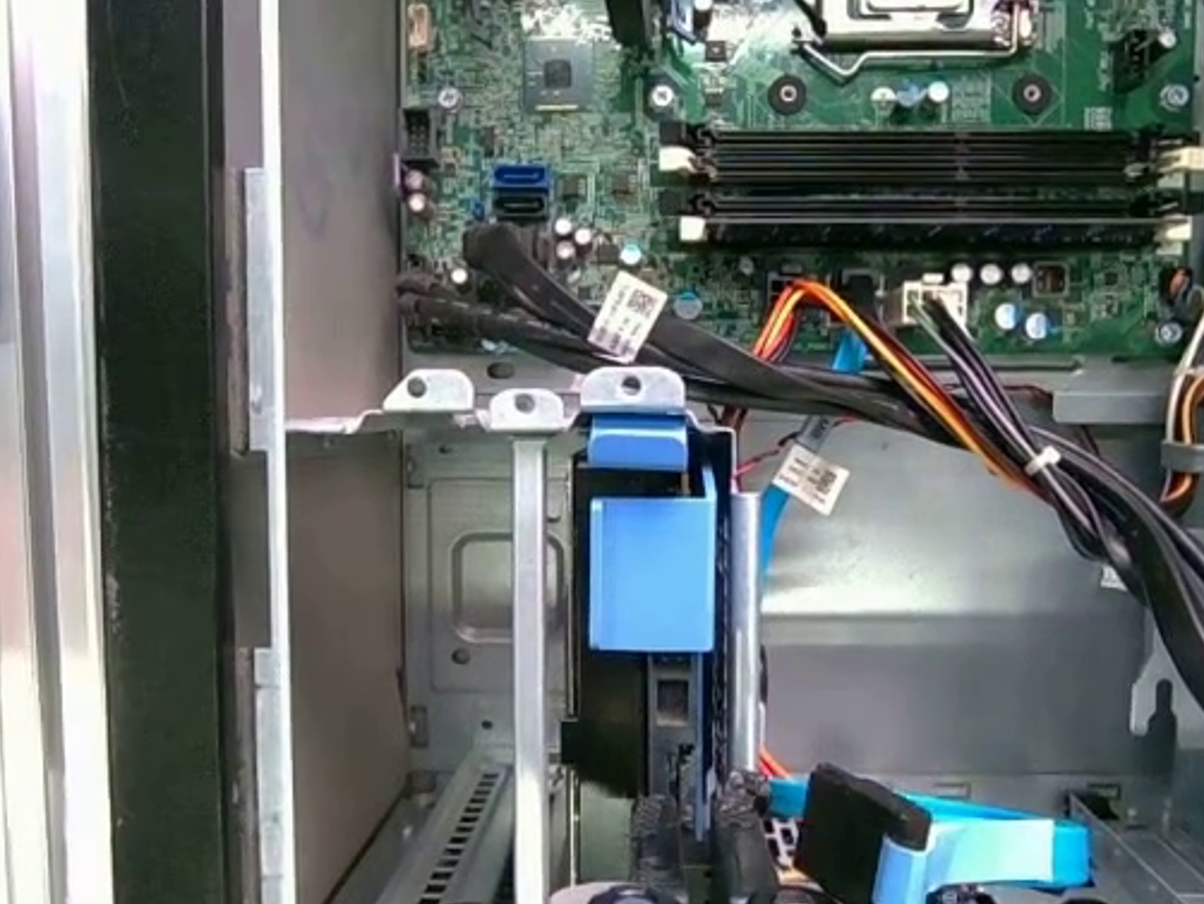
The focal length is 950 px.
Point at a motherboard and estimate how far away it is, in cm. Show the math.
Location: (725, 87)
Edge pixels: (401, 117), (1193, 117)
Span in pixels = 1193 − 401 = 792 px
True span ≈ 24.3 cm
Depth = focal length × true span ÷ span in pixels = 950 × 24.3 ÷ 792 = 29.1 cm
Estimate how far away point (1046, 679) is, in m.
0.317
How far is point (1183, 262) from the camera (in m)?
0.291
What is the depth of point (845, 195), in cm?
29.0
